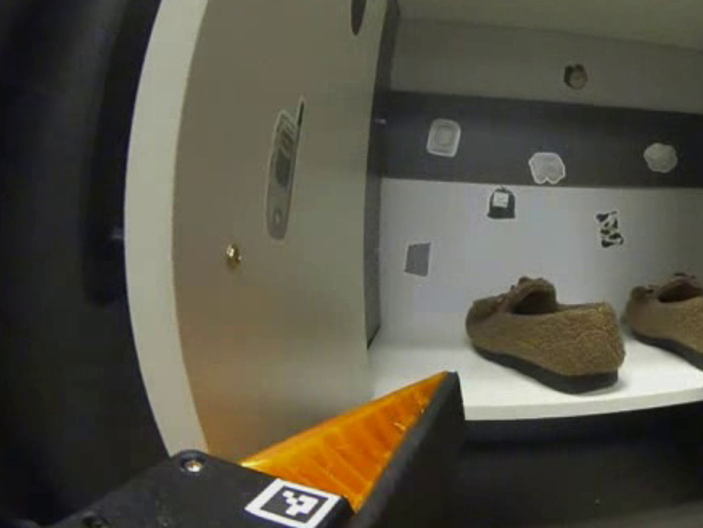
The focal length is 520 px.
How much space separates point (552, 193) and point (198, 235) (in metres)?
0.534

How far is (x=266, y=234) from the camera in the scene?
0.180m

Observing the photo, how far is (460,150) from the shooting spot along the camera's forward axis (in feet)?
1.931

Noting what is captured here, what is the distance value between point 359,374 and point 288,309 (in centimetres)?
15.0

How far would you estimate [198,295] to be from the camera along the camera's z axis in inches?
5.19

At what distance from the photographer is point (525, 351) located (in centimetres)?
40.3

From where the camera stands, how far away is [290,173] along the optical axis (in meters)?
0.200

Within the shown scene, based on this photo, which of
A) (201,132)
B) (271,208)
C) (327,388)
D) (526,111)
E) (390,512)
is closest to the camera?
(390,512)

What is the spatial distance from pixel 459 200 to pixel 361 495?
0.533m

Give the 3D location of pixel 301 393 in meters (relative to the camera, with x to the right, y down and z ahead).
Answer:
(-0.025, 0.060, 0.212)

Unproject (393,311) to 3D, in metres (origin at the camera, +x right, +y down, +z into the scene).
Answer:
(0.050, 0.066, 0.645)

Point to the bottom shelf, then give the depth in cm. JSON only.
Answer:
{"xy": [674, 379], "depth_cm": 36.7}

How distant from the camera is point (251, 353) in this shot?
0.165 meters

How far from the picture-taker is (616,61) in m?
0.535

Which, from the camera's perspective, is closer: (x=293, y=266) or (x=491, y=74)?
(x=293, y=266)

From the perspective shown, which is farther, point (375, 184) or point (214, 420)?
point (375, 184)

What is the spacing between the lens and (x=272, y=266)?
18.7cm

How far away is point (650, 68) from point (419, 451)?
0.637 m
